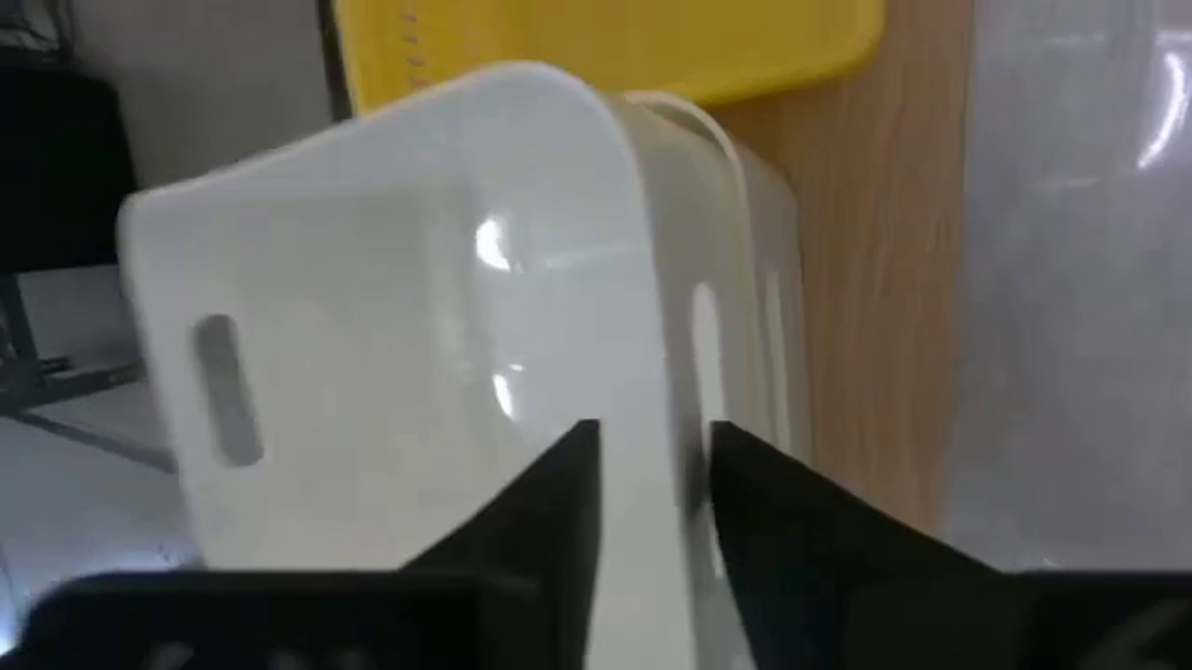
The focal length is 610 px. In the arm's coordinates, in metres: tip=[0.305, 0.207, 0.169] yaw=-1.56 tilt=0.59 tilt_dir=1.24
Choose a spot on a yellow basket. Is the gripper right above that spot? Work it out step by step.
Yellow basket: at (717, 53)
Spot straight below the gripper: (838, 336)
Error right in the image ≈ -0.048 m
Error up in the image ≈ 0.112 m
Image right, in the arm's axes = (cos(yaw), sin(yaw)) = (cos(-1.56), sin(-1.56)) = (0.011, -1.000)
Image up, in the arm's axes = (-sin(yaw), cos(yaw)) = (1.000, 0.011)
Move = error right × image right + error up × image up = -0.048 × (0.011, -1.000) + 0.112 × (1.000, 0.011) = (0.111, 0.049) m
Target = tip + move = (0.305, 0.207) + (0.111, 0.049) = (0.416, 0.256) m
Distance to move = √(0.111² + 0.049²) = 0.121 m
Lined up (within 0.02 m)? 0.121 ≥ 0.02, so no
